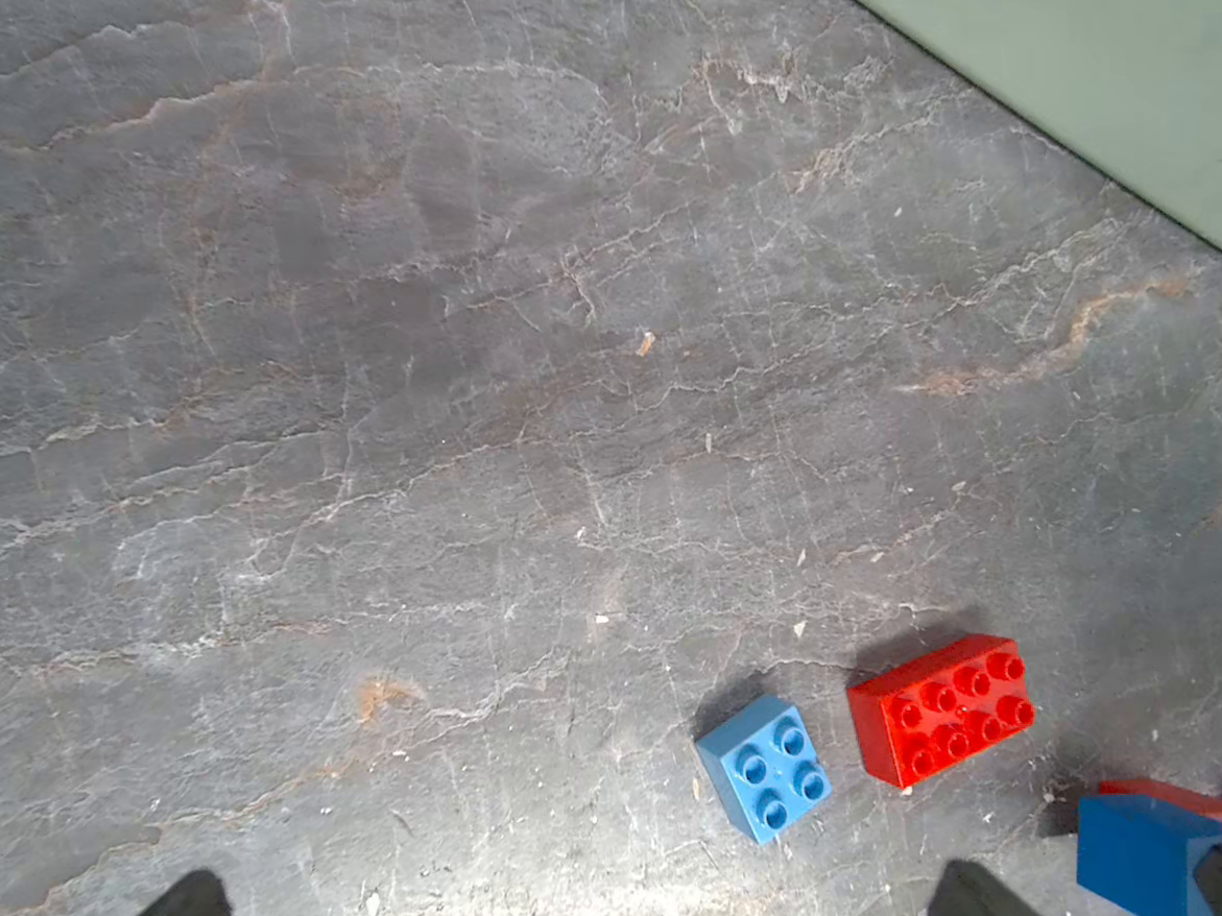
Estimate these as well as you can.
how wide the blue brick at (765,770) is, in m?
I'd say 0.034 m.
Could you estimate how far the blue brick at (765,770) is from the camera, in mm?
Roughly 226 mm.
